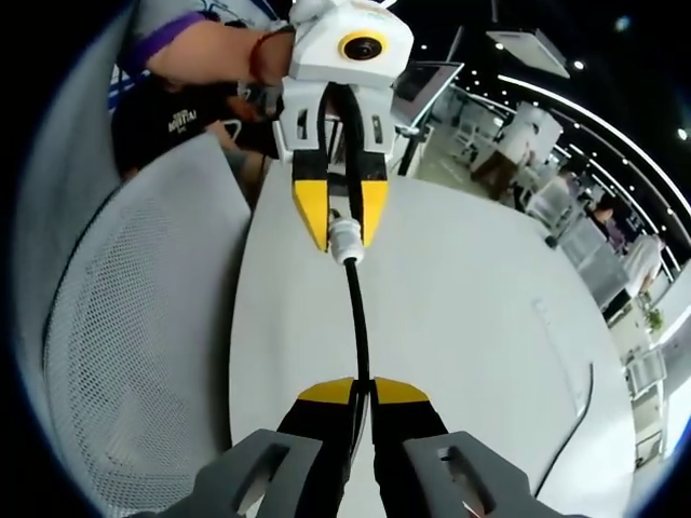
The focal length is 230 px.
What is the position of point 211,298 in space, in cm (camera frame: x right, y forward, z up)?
(-17.7, 24.0, -3.6)

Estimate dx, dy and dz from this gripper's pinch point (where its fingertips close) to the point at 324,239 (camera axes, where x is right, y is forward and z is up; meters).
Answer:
(-0.023, 0.014, 0.080)

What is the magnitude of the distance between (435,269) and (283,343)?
27.6 centimetres

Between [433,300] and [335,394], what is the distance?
0.279m

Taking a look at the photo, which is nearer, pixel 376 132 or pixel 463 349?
pixel 376 132

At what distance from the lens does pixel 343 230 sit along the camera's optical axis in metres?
0.137

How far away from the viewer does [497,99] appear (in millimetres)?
3330

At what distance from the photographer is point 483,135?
360.2 centimetres

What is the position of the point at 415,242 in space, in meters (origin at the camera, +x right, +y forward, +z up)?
(0.112, 0.420, 0.050)

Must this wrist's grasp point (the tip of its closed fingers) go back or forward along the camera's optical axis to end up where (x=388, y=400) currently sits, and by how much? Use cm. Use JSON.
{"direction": "back", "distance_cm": 4.3}

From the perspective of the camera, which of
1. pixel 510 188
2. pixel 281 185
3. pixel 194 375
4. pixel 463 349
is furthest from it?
pixel 510 188

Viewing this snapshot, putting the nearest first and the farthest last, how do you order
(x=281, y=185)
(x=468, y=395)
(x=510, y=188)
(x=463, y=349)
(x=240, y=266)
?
(x=468, y=395) < (x=463, y=349) < (x=240, y=266) < (x=281, y=185) < (x=510, y=188)

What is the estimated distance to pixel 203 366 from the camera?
0.188 meters

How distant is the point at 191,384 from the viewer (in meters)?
0.160

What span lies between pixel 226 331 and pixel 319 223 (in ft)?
0.675

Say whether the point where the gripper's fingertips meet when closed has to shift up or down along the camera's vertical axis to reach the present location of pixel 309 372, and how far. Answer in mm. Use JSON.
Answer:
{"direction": "down", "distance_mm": 48}

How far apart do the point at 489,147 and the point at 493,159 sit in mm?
501

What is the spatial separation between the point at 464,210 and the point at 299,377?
59.8 cm

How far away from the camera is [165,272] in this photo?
0.173 meters

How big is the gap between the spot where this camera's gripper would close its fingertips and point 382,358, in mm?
137

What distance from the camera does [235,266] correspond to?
0.307 m

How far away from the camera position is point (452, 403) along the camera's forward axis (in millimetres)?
229

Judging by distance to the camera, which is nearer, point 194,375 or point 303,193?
point 303,193

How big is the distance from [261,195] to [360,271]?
0.248 meters

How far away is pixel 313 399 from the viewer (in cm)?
7.9

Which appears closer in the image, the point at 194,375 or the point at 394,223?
the point at 194,375

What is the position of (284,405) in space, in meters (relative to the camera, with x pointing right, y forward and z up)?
(-0.070, 0.191, -0.135)
